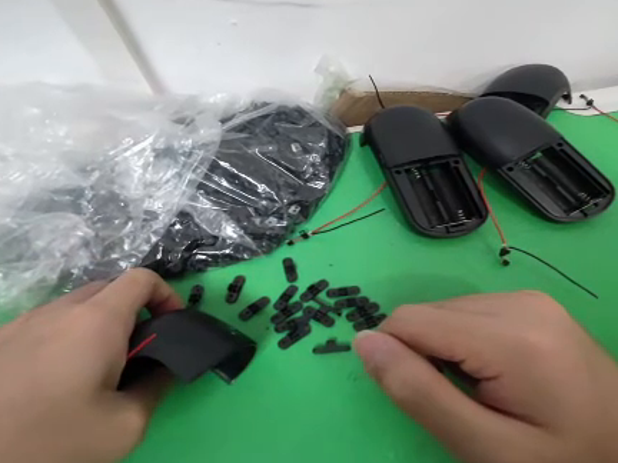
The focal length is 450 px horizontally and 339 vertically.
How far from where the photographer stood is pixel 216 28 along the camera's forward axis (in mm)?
272

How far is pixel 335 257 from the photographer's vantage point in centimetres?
30.0

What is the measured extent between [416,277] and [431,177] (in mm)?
90

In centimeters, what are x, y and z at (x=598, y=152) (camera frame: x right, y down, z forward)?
(22.2, -7.9, 32.4)

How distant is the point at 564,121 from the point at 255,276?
0.292 m

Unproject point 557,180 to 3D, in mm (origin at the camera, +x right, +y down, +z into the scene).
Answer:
(174, -47, 302)

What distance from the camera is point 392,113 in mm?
314

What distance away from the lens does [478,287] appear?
11.22 inches

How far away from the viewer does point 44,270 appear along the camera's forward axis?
0.878 ft

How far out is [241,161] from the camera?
0.300 metres

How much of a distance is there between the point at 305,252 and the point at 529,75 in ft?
0.869

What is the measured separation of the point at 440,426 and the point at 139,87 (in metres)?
0.290

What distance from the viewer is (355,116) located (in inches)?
14.20

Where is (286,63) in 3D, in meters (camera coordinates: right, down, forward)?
(-0.017, -0.165, 0.312)

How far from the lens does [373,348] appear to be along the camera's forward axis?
0.616ft

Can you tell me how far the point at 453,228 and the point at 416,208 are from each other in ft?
0.092

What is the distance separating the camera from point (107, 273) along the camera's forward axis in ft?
0.933
